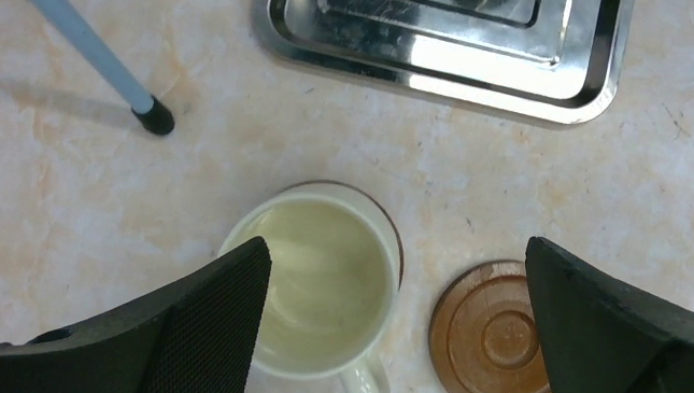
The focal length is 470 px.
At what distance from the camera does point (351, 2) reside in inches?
12.81

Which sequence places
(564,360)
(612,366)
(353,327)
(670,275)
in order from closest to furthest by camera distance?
1. (612,366)
2. (564,360)
3. (353,327)
4. (670,275)

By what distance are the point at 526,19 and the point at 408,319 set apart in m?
0.229

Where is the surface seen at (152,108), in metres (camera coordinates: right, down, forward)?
(-0.121, -0.056, 0.305)

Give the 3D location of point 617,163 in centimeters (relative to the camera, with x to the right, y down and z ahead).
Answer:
(19.5, -2.4, 31.6)

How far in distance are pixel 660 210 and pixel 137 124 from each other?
0.374m

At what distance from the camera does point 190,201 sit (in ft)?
1.076

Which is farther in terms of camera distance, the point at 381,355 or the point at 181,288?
the point at 381,355

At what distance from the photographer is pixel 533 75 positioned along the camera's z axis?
0.318 meters

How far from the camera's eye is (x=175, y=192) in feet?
1.078

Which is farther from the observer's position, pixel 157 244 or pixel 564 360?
pixel 157 244

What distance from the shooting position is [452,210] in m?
0.320

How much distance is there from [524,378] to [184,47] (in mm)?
326

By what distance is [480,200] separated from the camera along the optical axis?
32.0 centimetres

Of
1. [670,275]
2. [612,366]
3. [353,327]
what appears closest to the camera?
[612,366]

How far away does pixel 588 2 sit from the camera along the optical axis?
1.040 ft

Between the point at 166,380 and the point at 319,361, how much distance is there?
165mm

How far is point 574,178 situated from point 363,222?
18.1cm

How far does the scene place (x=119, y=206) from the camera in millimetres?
330

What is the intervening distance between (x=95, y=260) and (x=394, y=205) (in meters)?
0.204

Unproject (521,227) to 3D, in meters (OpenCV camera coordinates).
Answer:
(0.124, 0.022, 0.318)

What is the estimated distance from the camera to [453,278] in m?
0.319

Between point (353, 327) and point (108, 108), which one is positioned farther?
point (108, 108)
